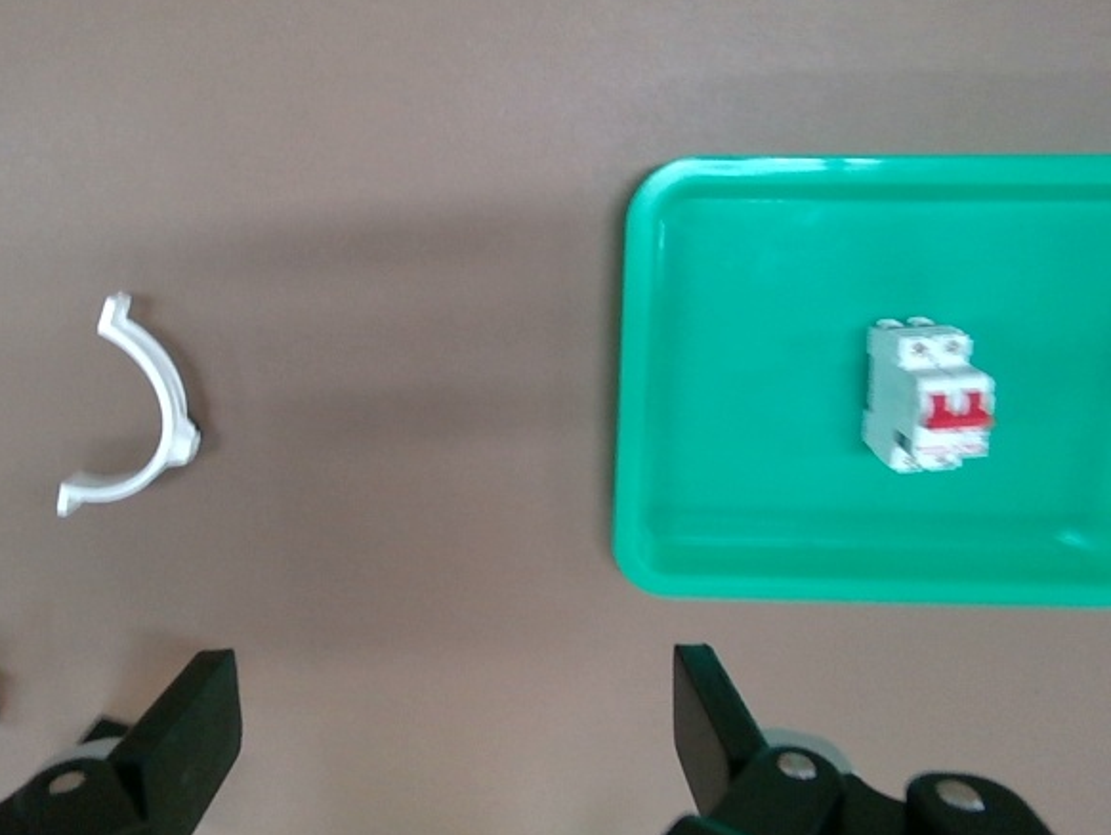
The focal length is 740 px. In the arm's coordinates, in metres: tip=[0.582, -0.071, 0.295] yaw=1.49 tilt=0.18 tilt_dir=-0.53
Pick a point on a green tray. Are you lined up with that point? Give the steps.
Green tray: at (764, 262)
Going straight down, the gripper lands at: (520, 353)
Gap right in the image ≈ 0.141 m
Gap up in the image ≈ 0.054 m
Image right, in the arm's axes = (cos(yaw), sin(yaw)) = (cos(1.49), sin(1.49)) = (0.081, 0.997)
Image up, in the arm's axes = (-sin(yaw), cos(yaw)) = (-0.997, 0.081)
Move = gap right · image right + gap up · image up = 0.141 · (0.081, 0.997) + 0.054 · (-0.997, 0.081) = (-0.042, 0.145) m
Target = tip + move = (0.582, -0.071) + (-0.042, 0.145) = (0.540, 0.074) m
Distance to move = √((-0.042)² + 0.145²) = 0.151 m
Lined up (within 0.02 m)? 0.151 ≥ 0.02, so no
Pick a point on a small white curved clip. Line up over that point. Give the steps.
Small white curved clip: at (83, 488)
Going straight down, the gripper lands at: (520, 353)
Gap right in the image ≈ -0.287 m
Gap up in the image ≈ -0.087 m
Image right, in the arm's axes = (cos(yaw), sin(yaw)) = (cos(1.49), sin(1.49)) = (0.081, 0.997)
Image up, in the arm's axes = (-sin(yaw), cos(yaw)) = (-0.997, 0.081)
Move = gap right · image right + gap up · image up = -0.287 · (0.081, 0.997) + (-0.087) · (-0.997, 0.081) = (0.063, -0.293) m
Target = tip + move = (0.582, -0.071) + (0.063, -0.293) = (0.645, -0.364) m
Distance to move = √(0.063² + (-0.293)²) = 0.300 m
Lined up to begin with (within 0.02 m)? 0.300 ≥ 0.02, so no
